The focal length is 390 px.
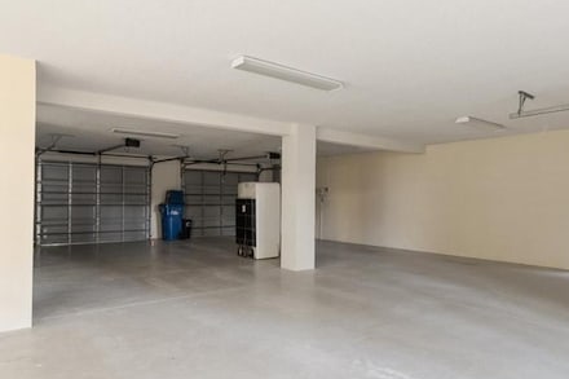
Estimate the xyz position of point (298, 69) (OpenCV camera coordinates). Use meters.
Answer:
(0.13, -1.15, 3.81)

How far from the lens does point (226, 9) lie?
2647 mm

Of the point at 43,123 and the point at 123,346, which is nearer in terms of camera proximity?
the point at 123,346

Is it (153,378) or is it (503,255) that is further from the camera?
(503,255)

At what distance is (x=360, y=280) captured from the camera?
232 inches

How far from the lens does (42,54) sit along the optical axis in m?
3.53

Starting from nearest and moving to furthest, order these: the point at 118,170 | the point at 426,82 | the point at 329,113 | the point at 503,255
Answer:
the point at 426,82 → the point at 329,113 → the point at 503,255 → the point at 118,170

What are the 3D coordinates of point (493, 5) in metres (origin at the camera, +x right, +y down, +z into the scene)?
(1.34, -1.17, 2.54)

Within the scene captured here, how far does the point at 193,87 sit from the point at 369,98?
7.07ft

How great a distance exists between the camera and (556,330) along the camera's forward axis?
140 inches

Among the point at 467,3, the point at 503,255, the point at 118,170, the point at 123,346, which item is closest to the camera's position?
the point at 467,3

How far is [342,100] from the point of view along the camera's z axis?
5.04 m

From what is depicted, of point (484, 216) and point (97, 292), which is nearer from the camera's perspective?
point (97, 292)

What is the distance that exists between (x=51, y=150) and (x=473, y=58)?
10013mm

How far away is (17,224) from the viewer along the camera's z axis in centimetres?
354

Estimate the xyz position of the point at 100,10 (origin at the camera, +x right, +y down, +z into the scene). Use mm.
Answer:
(-1235, -1193, 2699)

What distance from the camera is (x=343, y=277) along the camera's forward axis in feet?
19.9

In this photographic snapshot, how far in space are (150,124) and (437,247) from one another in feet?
22.2

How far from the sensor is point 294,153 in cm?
669

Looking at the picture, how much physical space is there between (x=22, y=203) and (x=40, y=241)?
24.2ft

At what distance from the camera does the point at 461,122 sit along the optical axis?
6179mm

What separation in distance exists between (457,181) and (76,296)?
7655mm

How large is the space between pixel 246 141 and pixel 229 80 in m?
4.44
